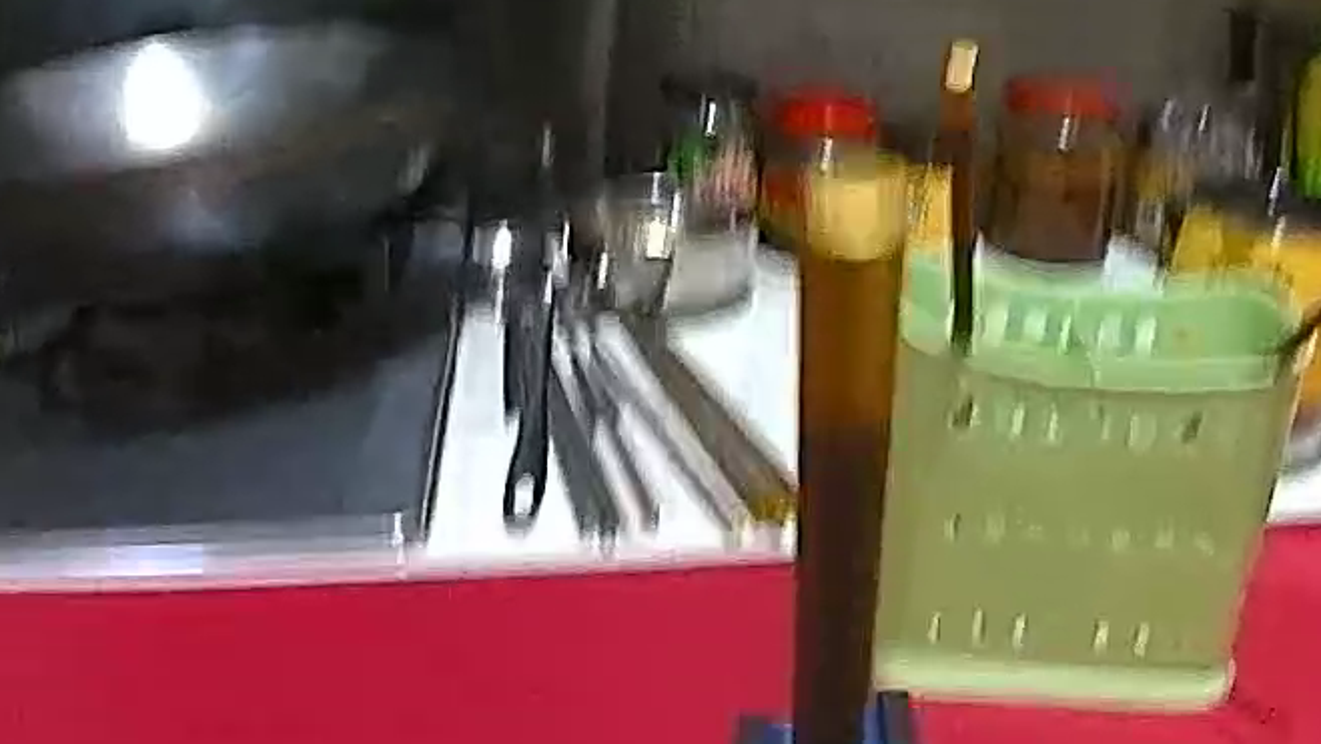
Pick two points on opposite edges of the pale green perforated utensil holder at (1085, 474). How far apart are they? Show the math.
Real size ≈ 15.3 cm
Edge pixels: (1068, 703), (1103, 285)
Size in pixels = √((1103 − 1068)² + (703 − 285)²) = 419 px
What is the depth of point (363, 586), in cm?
45.8
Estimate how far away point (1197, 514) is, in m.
0.396
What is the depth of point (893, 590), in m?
0.419
